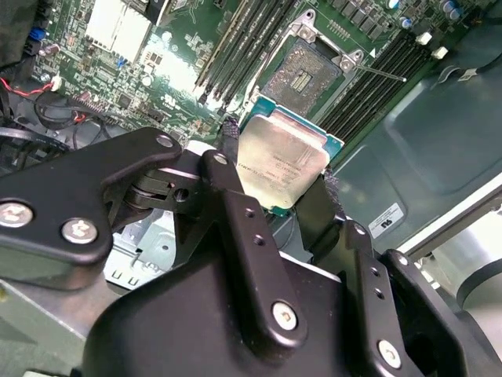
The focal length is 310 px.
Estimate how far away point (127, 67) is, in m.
0.288
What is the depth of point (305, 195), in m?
0.154
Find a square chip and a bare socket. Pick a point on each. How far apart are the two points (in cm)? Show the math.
Square chip: at (283, 153), depth ≈ 14.1 cm
Bare socket: at (302, 74), depth ≈ 28.4 cm
Offset in the image plane ≈ 9.4 cm
Depth offset = 28.4 - 14.1 = 14.3 cm
Straight-line distance = sqrt(offset in the image plane^2 + depth offset^2) = sqrt(9.4^2 + 14.3^2) = 17.1 cm
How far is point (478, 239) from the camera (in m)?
0.336
